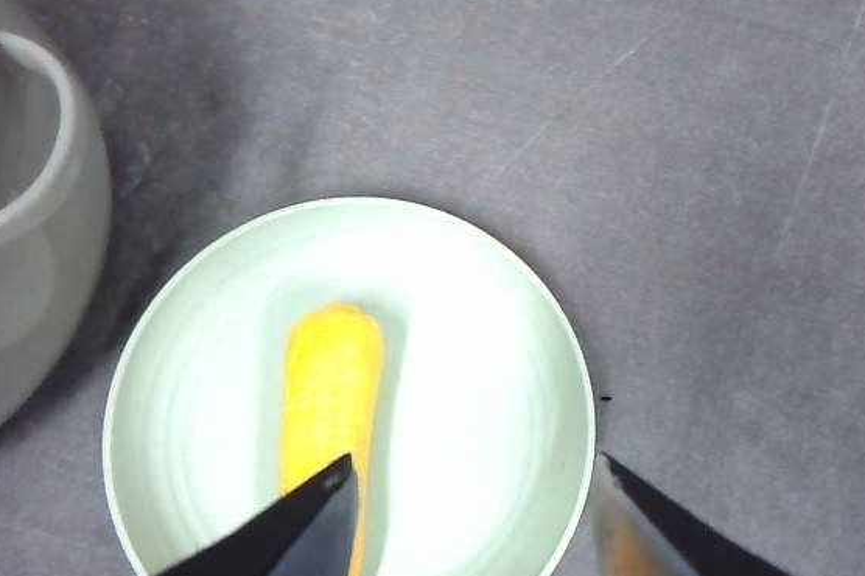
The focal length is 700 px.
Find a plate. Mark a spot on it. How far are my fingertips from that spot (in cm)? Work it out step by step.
Where the fingertips would meet: pixel (477, 471), depth ≈ 13.4 cm
Plate: pixel (498, 352), depth ≈ 32.5 cm
Forward = object depth - fingertip depth = 32.5 - 13.4 = 19.1 cm
Right of the fingertips ≈ 1.0 cm
Down from the fingertips ≈ -1.8 cm
Straight-line distance = sqrt(forward^2 + right^2 + down^2) = sqrt(19.1^2 + 1.0^2 + (-1.8)^2) = 19.2 cm
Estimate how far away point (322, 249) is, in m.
0.33
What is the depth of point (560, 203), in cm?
35.3
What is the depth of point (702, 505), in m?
0.32
